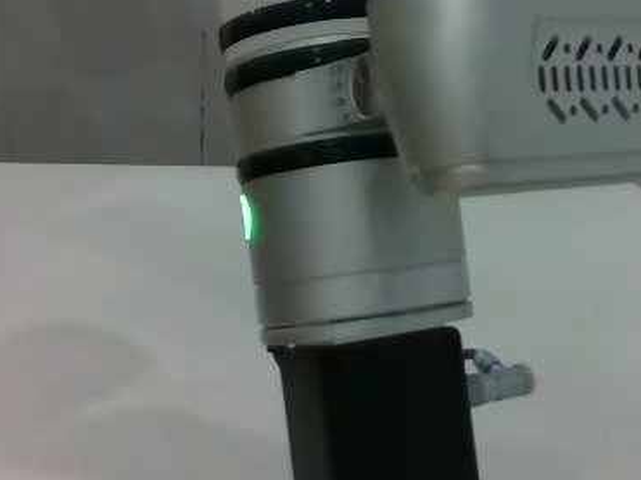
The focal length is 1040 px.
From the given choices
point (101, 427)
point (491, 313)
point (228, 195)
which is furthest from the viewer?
point (228, 195)

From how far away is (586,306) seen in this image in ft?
2.081

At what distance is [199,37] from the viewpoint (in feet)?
5.212

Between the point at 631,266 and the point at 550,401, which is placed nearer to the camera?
the point at 550,401

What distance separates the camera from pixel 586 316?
62.2 centimetres

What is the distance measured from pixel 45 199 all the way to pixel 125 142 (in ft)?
3.164

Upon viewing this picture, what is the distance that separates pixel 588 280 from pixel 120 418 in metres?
0.323

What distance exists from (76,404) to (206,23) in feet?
3.780

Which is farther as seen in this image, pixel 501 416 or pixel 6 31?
pixel 6 31

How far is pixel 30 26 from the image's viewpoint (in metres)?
1.577

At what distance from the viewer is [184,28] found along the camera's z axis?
158.3cm

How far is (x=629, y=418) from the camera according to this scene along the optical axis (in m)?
0.524

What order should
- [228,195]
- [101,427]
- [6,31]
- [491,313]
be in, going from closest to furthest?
[101,427] < [491,313] < [228,195] < [6,31]

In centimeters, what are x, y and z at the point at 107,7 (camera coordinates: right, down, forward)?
(-30.7, -33.9, 156.8)

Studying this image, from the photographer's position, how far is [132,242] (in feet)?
2.174

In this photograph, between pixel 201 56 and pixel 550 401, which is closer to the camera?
pixel 550 401

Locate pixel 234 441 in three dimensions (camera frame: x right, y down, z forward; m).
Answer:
(-0.039, 0.091, 0.482)

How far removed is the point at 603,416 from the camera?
1.717 ft

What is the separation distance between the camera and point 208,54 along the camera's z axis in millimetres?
1595

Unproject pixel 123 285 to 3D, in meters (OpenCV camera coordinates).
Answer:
(-0.111, 0.026, 0.611)

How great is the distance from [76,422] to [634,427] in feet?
0.883

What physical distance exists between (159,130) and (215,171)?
894mm

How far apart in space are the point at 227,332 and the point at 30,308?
0.105 m
